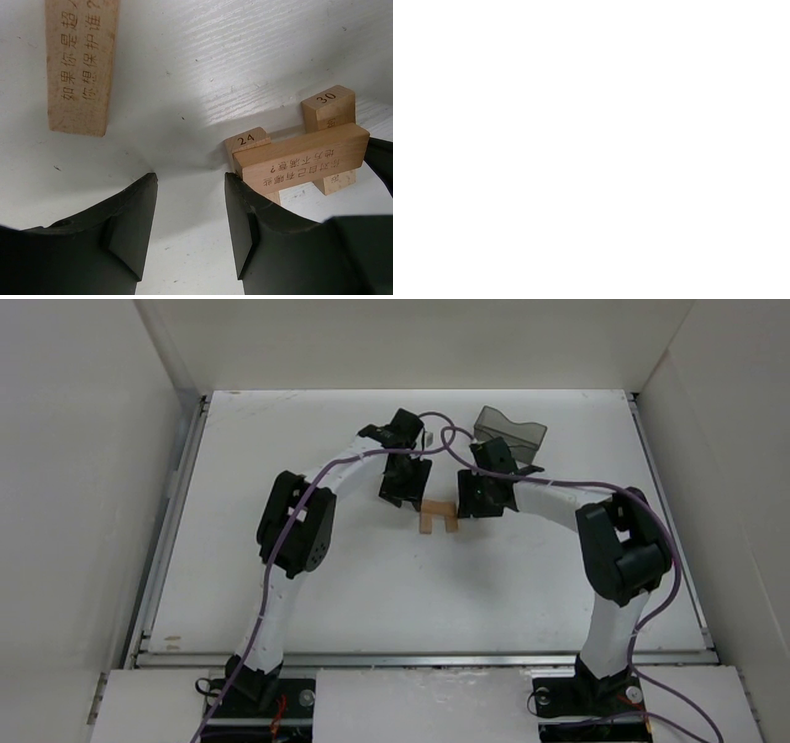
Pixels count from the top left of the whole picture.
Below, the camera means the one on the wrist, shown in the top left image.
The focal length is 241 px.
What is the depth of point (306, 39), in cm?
12.4
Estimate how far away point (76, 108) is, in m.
0.105
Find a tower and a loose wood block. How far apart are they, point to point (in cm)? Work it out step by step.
Tower: at (301, 148), depth ~ 12.7 cm
Loose wood block: at (80, 68), depth ~ 9.7 cm
Difference in the image plane ~ 10.8 cm
Depth difference = 12.7 - 9.7 = 3.0 cm
Distance = sqrt(difference in the image plane**2 + depth difference**2) = sqrt(10.8**2 + 3.0**2) = 11.2 cm
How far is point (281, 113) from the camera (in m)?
0.145
